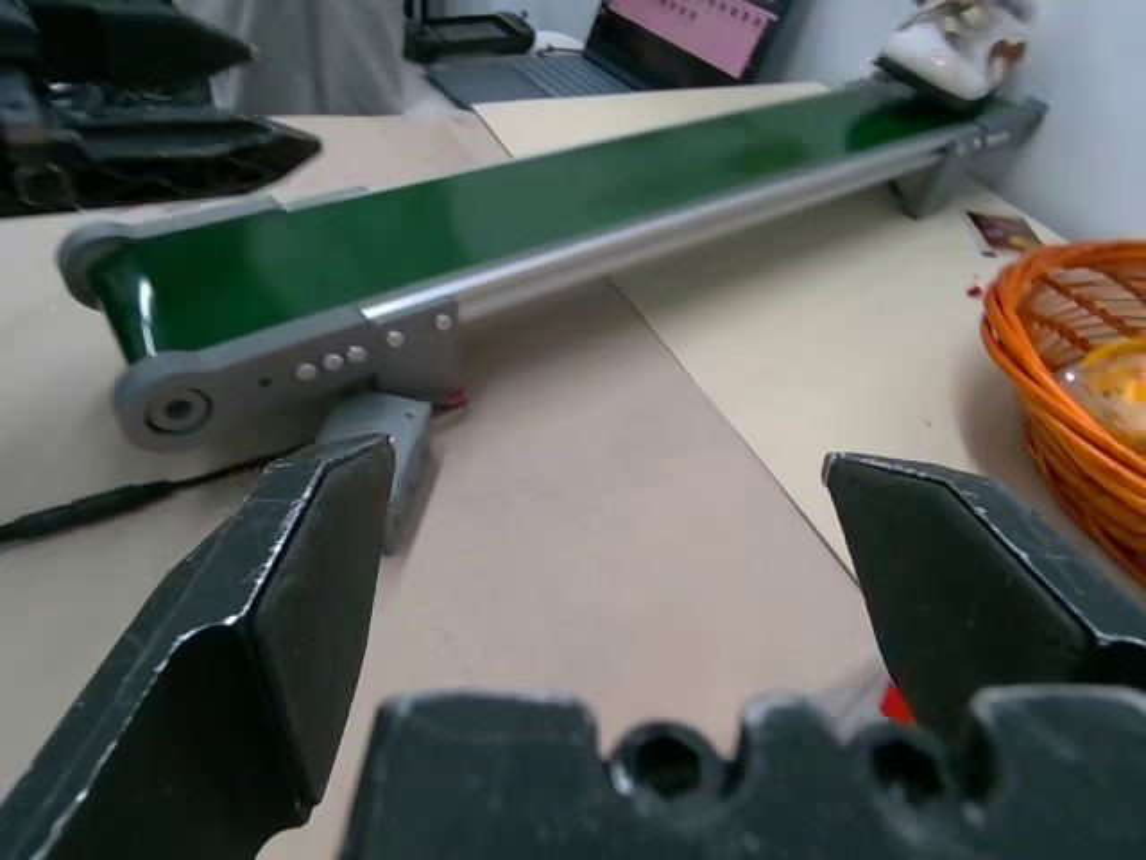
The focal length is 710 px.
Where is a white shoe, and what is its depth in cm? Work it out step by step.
Position in the image: (957, 49)
Edge pixels: (883, 53), (1023, 53)
Span in the image = 1023 - 883 = 140 px
Physical span ≈ 10.5 cm
Distance = focal length × physical span / span in the image = 710 × 10.5 / 140 = 53.2 cm
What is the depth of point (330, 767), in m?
0.072
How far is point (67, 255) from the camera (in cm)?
27.7
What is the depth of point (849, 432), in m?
0.368
